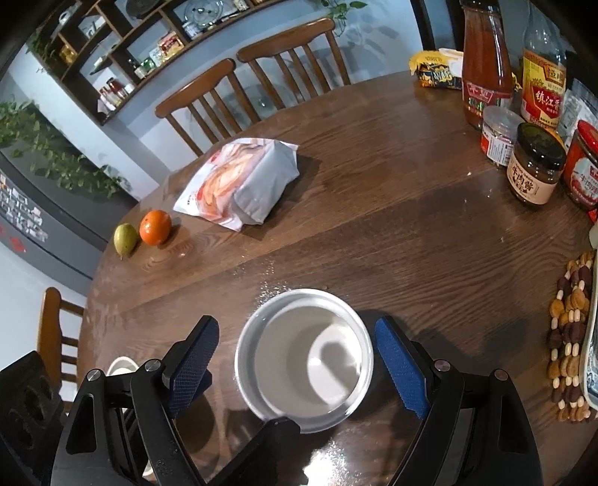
(1) If you stretched a string from the spot at [193, 374] straight to the spot at [354, 152], how long would it be, in cm?
Solution: 27.5 cm
(2) Of the spot at [476, 222] and the spot at [266, 396], which one is farther from the camera?
Solution: The spot at [476, 222]
(3) Tell me the distance from the viewpoint to the white bowl @ [305, 359]. (Unit: cm)
Solution: 16.3 cm
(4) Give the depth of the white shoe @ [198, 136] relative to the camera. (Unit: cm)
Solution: White shoe not visible
